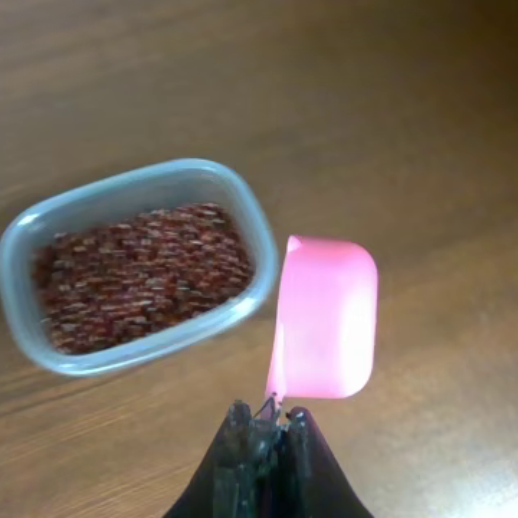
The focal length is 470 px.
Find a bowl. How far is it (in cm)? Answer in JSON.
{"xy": [171, 184], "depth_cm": 32.2}
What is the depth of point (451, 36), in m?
0.485
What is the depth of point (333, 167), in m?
0.412
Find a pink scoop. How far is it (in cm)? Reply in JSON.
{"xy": [321, 361], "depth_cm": 10.1}
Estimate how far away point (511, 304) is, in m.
0.372
